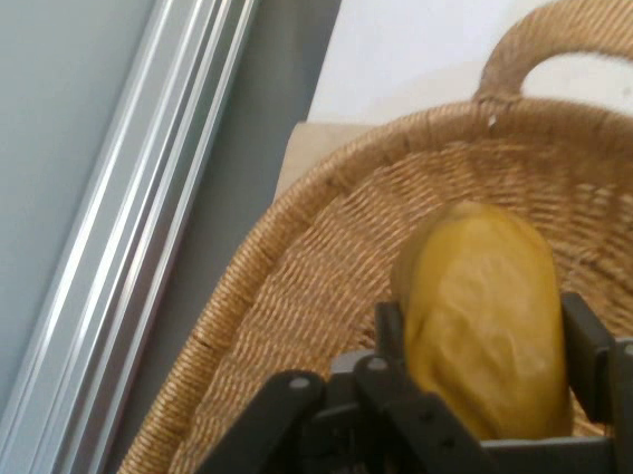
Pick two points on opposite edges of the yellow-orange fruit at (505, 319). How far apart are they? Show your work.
Real size ≈ 3.9 cm
Edge pixels: (403, 330), (561, 314)
Size in pixels = √((561 − 403)² + (330 − 314)²) = 159 px
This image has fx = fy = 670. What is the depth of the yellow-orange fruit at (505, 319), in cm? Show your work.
Depth = focal length × real size / size in pixels = 670 × 3.9 / 159 = 16.4 cm
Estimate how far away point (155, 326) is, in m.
0.57
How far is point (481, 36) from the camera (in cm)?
41.4
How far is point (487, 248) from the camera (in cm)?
17.3
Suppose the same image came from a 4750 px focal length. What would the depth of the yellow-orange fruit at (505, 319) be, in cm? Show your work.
Depth = focal length × real size / size in pixels = 4750 × 3.9 / 159 = 116.5 cm
